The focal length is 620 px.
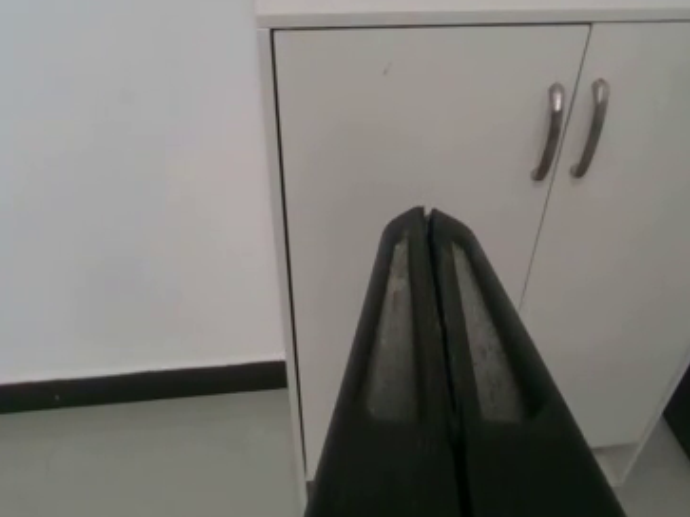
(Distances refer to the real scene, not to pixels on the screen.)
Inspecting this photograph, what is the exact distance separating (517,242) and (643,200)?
0.12 m

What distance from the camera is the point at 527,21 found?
1.451ft

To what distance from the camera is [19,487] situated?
3.211ft

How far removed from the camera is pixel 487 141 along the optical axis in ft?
1.65

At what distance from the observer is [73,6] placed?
671mm

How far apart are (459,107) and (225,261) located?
0.52 m

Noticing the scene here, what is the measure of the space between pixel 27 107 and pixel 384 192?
1.549 ft

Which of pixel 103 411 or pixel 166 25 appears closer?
pixel 166 25

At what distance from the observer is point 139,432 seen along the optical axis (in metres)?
1.04

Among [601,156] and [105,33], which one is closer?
[601,156]

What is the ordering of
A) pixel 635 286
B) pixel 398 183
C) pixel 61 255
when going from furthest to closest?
1. pixel 61 255
2. pixel 635 286
3. pixel 398 183

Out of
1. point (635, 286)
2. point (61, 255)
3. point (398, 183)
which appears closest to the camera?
point (398, 183)

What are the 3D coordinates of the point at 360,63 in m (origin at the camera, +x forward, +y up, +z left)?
(0.441, 0.139, -0.011)

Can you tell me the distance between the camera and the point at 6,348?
0.98 m

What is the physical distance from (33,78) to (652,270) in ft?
2.35

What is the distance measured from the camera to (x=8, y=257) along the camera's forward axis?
2.851 ft

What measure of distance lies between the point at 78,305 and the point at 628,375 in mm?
774

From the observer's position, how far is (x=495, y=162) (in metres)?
0.52

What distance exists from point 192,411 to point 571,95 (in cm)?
82.2

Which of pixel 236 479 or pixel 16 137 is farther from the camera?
pixel 236 479

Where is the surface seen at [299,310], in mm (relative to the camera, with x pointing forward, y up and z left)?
(588, -49, 42)

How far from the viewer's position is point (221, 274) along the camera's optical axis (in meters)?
0.93

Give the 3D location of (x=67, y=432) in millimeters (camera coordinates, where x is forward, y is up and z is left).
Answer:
(1040, -285, 455)
